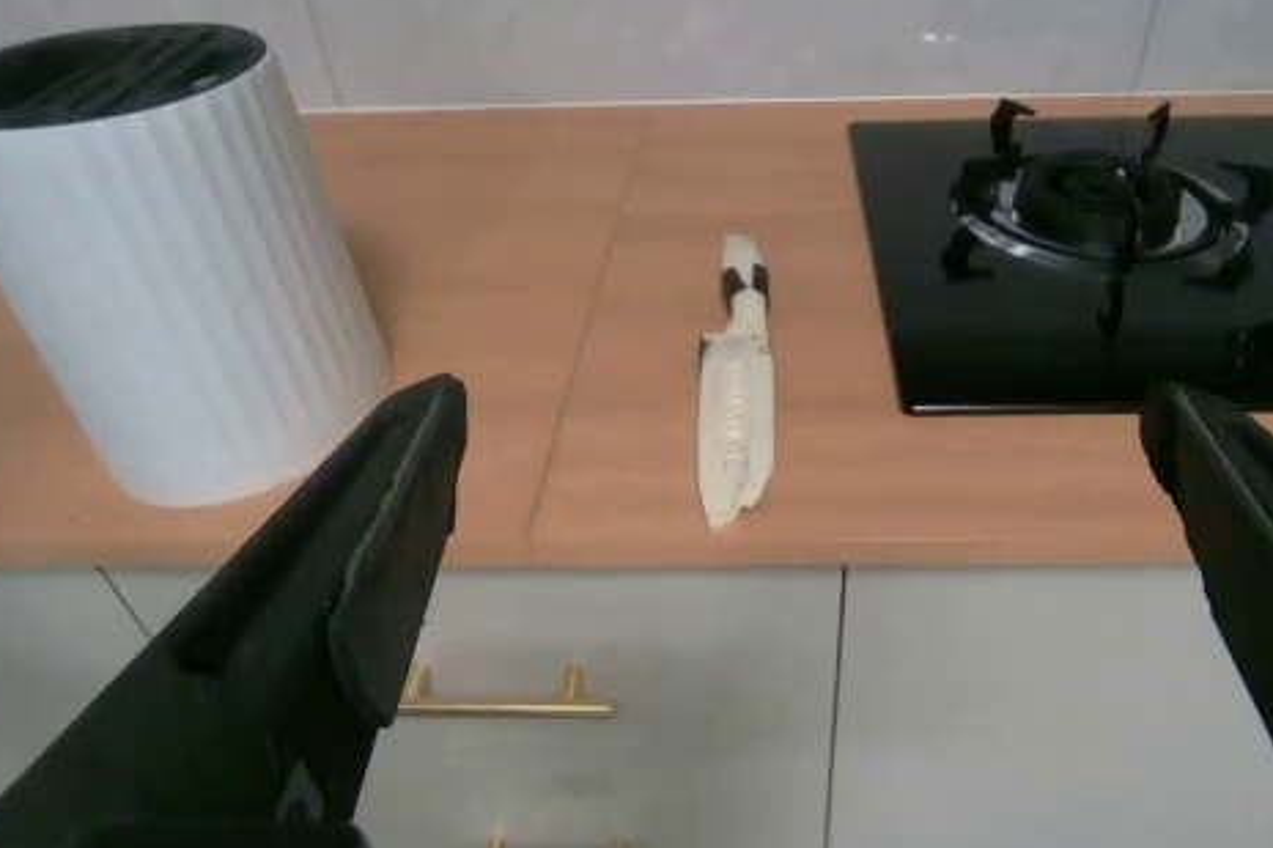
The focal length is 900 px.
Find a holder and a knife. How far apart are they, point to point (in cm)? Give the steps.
Holder: pixel (146, 262), depth ≈ 38.6 cm
Knife: pixel (736, 415), depth ≈ 50.6 cm
Offset in the image plane ≈ 26.2 cm
Depth offset = 50.6 − 38.6 = 12.0 cm
Distance = √(offset in the image plane² + depth offset²) = √(26.2² + 12.0²) = 28.8 cm
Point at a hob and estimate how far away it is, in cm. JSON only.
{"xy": [1189, 262], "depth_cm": 65.3}
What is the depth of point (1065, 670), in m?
0.587
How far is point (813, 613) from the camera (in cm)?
53.1
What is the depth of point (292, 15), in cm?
86.2
